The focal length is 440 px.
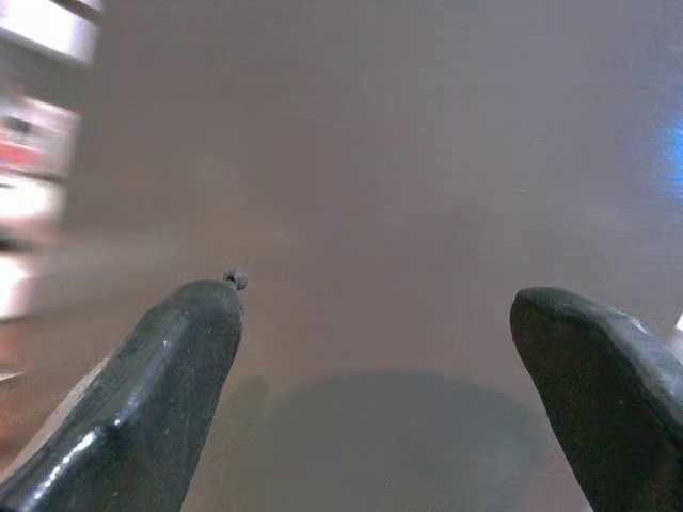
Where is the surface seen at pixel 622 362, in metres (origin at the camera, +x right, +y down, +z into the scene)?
(0.043, 0.016, 0.067)

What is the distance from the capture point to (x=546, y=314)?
0.09 metres

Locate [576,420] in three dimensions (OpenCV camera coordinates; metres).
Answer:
(0.042, 0.029, 0.078)

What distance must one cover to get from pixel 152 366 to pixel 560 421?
0.07 metres

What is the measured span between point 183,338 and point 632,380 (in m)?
0.07

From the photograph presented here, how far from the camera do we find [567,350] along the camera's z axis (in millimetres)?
80

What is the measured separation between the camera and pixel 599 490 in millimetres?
72

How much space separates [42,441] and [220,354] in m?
0.03

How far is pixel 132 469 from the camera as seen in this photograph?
2.25 inches

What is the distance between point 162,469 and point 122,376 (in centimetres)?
1.6

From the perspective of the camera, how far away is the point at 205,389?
0.08 meters

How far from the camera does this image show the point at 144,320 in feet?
0.24

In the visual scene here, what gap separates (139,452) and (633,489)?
0.233 feet

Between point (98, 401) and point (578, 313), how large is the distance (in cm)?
7.8

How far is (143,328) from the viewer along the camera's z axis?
71 mm

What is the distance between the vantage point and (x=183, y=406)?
6.8 centimetres

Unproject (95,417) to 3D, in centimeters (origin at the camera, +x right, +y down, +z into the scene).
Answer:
(-3.2, 2.0, 5.5)

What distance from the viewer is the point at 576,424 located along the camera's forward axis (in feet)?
0.26
